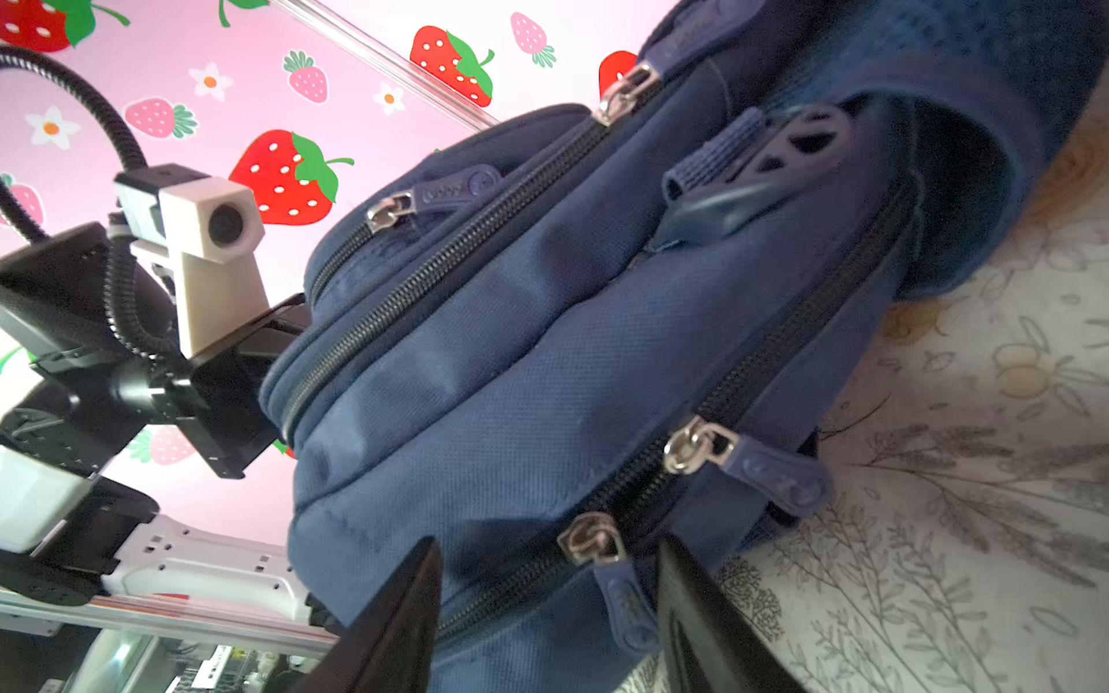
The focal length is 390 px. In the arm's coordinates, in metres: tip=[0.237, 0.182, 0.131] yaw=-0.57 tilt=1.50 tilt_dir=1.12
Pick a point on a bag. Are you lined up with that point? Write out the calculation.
Bag: pixel (598, 306)
Going straight down, the gripper lands at: (560, 564)
Offset right in the picture ≈ 0.043 m
Offset up in the picture ≈ 0.044 m
Picture right, in the arm's axes = (cos(yaw), sin(yaw)) = (cos(-0.57), sin(-0.57)) = (0.842, -0.540)
Picture up, in the arm's axes = (-sin(yaw), cos(yaw)) = (0.540, 0.842)
Move = offset right × picture right + offset up × picture up = 0.043 × (0.842, -0.540) + 0.044 × (0.540, 0.842) = (0.060, 0.014) m
Goal = tip + move = (0.237, 0.182) + (0.060, 0.014) = (0.297, 0.196) m
Length of the move = √(0.060² + 0.014²) = 0.062 m
Lined up (within 0.02 m)? 0.062 ≥ 0.02, so no
